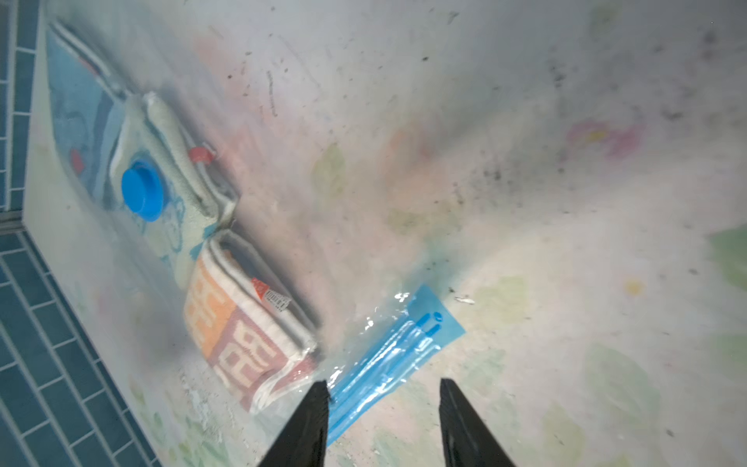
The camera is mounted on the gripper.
Current distance from fingertips to the towel located at (x=250, y=329)? Use centimetres. Answer: 17.8 cm
